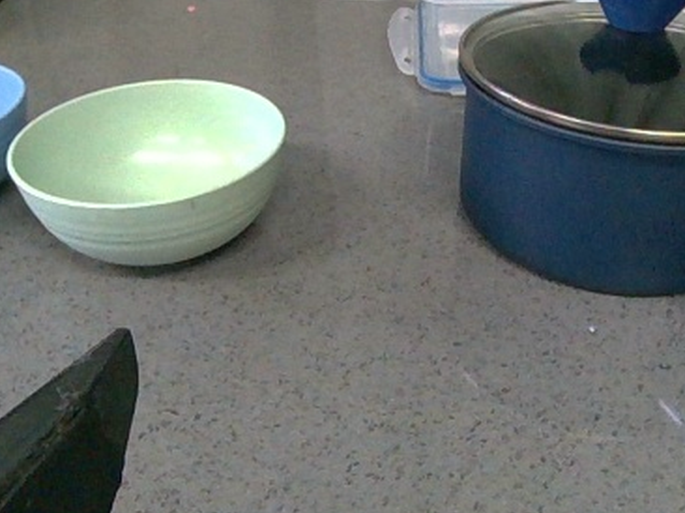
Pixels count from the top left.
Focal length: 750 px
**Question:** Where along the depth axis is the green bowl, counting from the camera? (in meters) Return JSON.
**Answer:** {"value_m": 0.420}

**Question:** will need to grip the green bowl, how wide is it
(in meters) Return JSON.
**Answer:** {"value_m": 0.123}

